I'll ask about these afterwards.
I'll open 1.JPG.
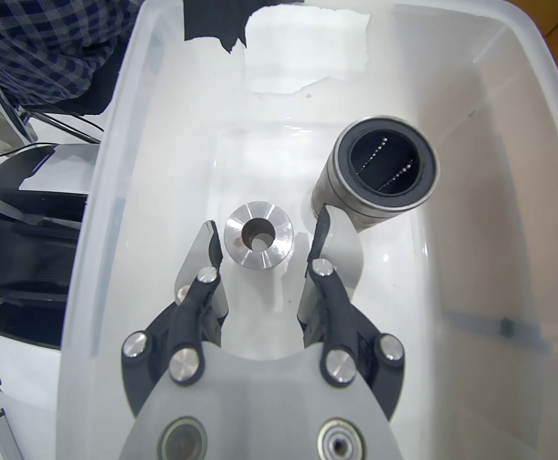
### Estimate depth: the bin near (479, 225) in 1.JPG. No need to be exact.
about 11 centimeters

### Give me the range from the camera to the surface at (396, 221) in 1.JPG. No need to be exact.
about 16 centimeters

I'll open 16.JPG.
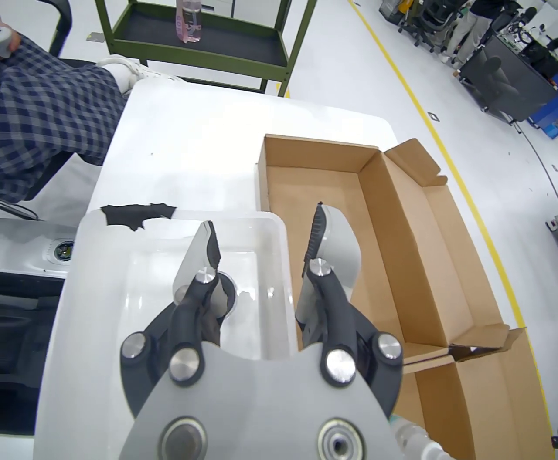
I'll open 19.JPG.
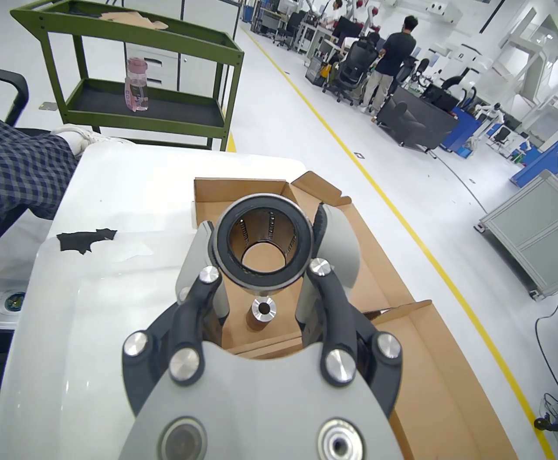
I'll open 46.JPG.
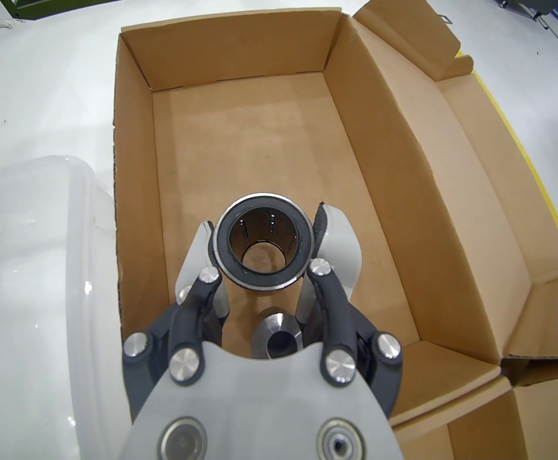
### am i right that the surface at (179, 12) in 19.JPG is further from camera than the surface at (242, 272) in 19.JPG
yep

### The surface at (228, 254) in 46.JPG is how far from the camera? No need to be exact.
about 10 centimeters

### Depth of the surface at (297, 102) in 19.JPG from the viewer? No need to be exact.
about 272 centimeters

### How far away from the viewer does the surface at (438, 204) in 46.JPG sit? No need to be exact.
about 14 centimeters

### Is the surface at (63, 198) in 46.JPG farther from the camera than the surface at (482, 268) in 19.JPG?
nope

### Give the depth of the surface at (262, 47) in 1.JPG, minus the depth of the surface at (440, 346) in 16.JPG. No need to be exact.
-12 centimeters

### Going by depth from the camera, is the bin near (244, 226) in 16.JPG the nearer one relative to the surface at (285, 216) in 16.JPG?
yep

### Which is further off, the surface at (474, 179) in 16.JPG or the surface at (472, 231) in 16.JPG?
the surface at (474, 179) in 16.JPG

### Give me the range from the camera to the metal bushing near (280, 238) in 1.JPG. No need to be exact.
about 11 centimeters

